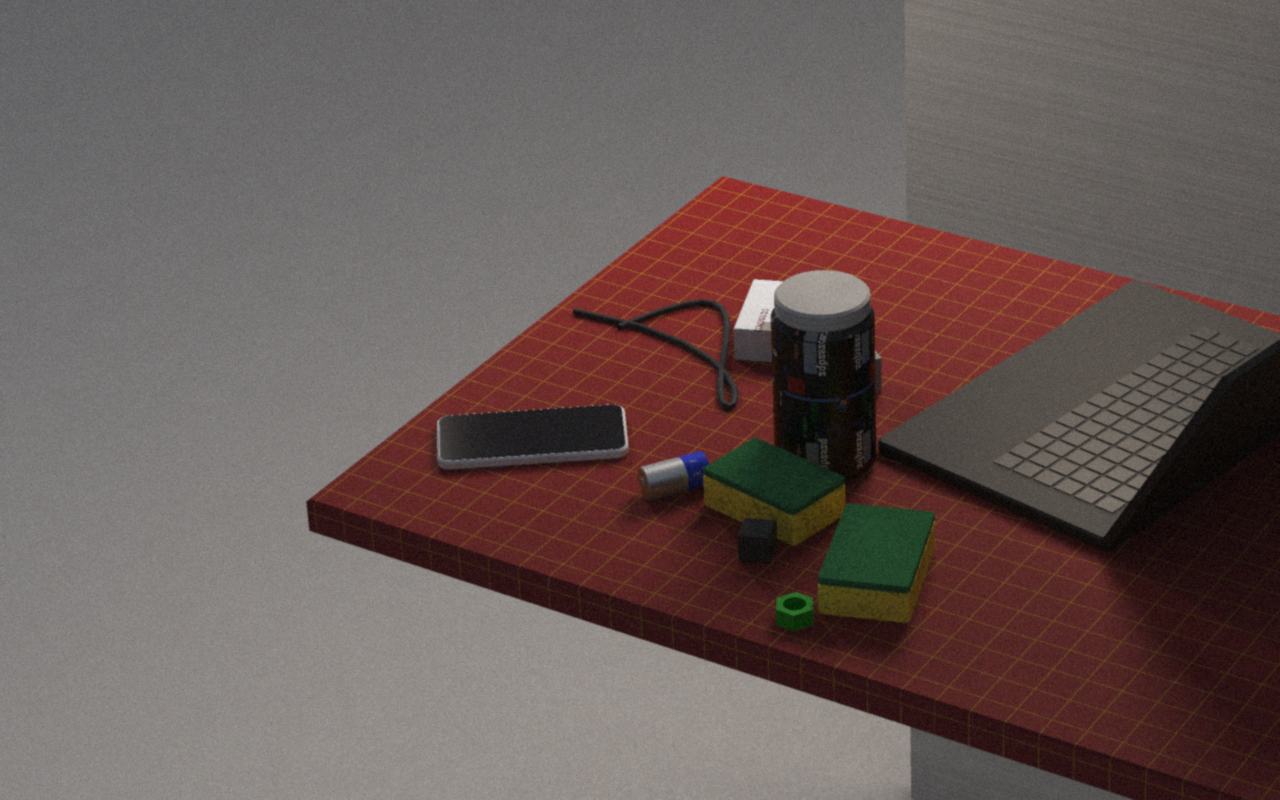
What is the distance between the camera and the laptop seen at column 1105, row 416 (centimeters)? Answer: The camera is 279 cm from the laptop seen at column 1105, row 416.
How far is point column 784, row 539 located from point column 268, row 23 (centimeters)? Answer: 314 cm
which is deeper point column 183, row 77 or the sponge seen at column 876, row 563 Answer: Point column 183, row 77, I'd say.
How far away does point column 268, row 23 sit from the point where this was shot (centimeters)? Answer: 567 cm.
closer one? the phone seen at column 531, row 437 / point column 295, row 227 Answer: The closer one is the phone seen at column 531, row 437.
I want to know how far point column 784, row 539 is from the camera. Use centimeters. Answer: 268 cm from the camera.
